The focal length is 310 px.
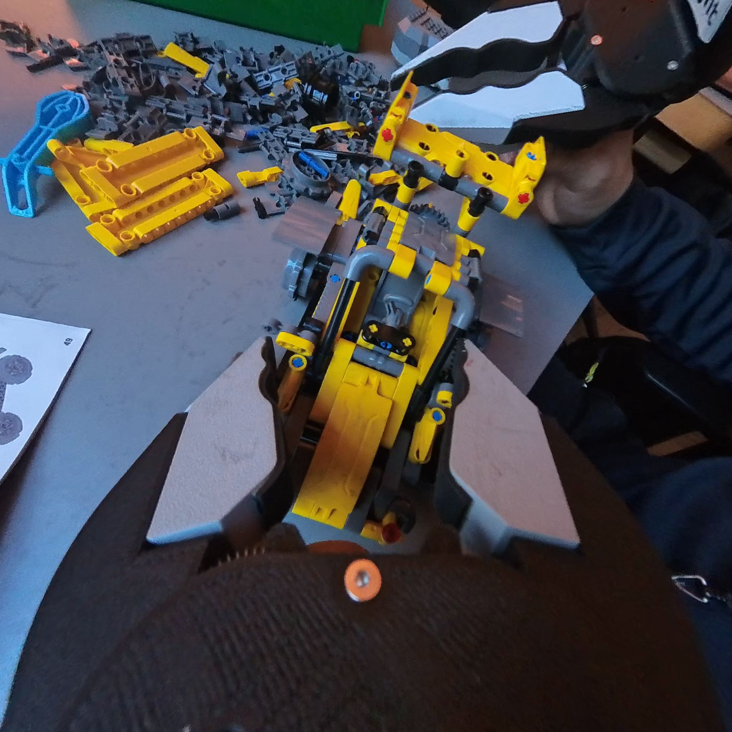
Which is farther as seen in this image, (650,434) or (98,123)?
(650,434)

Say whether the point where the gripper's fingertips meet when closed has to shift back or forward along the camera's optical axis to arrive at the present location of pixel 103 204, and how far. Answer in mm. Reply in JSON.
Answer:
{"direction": "forward", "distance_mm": 31}

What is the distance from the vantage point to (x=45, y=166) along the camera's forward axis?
181mm

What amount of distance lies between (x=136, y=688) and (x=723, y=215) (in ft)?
3.336

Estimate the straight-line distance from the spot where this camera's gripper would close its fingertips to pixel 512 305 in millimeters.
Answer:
78

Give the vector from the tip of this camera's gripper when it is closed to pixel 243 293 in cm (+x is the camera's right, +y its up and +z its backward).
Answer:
(-7.8, 3.1, -4.3)

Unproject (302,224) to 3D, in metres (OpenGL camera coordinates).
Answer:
(-0.030, 0.067, -0.145)

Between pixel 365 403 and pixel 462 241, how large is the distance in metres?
0.087

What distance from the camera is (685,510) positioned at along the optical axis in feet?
0.594

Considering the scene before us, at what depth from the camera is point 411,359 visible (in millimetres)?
138

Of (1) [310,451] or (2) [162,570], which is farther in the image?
(1) [310,451]

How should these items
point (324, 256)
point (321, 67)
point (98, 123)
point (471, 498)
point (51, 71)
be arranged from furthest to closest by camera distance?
point (321, 67), point (51, 71), point (98, 123), point (324, 256), point (471, 498)

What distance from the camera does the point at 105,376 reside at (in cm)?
15.7

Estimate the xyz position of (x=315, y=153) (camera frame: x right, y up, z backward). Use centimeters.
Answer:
(-4.0, 16.9, -24.5)

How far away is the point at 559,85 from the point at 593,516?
225mm

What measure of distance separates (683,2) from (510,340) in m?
0.198

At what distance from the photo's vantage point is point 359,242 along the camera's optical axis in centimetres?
13.8

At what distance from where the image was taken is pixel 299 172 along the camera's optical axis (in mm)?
217

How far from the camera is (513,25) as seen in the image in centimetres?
17.7

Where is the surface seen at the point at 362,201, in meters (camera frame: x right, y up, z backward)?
(-0.003, 0.132, -0.247)

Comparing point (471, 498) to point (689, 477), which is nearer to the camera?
point (471, 498)

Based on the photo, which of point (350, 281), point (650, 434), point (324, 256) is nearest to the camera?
point (350, 281)

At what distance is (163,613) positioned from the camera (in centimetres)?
4.6

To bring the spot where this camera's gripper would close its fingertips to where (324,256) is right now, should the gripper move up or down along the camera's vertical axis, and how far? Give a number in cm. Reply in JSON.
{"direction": "up", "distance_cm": 3.7}

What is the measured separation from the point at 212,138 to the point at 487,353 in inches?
9.99

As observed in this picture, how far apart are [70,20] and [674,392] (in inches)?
24.85

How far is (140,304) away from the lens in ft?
0.578
